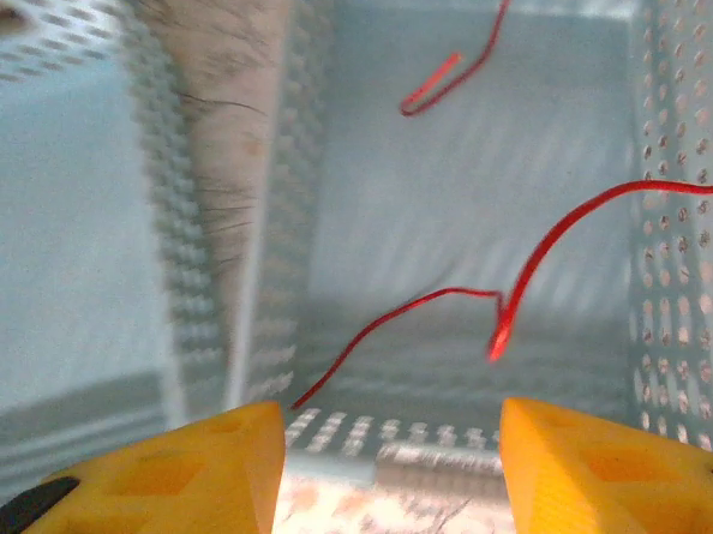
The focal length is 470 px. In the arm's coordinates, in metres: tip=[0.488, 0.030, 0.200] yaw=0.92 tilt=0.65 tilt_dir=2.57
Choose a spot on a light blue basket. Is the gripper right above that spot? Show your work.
Light blue basket: pixel (598, 93)
Spot straight below the gripper: (408, 372)
Gap right in the picture ≈ 0.125 m
Gap up in the picture ≈ 0.169 m
Picture right, in the arm's axes = (cos(yaw), sin(yaw)) = (cos(0.92), sin(0.92)) = (0.606, 0.796)
Picture up, in the arm's axes = (-sin(yaw), cos(yaw)) = (-0.796, 0.606)
Move = gap right × picture right + gap up × picture up = 0.125 × (0.606, 0.796) + 0.169 × (-0.796, 0.606) = (-0.059, 0.202) m
Goal = tip + move = (0.488, 0.030) + (-0.059, 0.202) = (0.429, 0.232) m
Length of the move = √((-0.059)² + 0.202²) = 0.210 m
Lined up (within 0.02 m)? 0.210 ≥ 0.02, so no
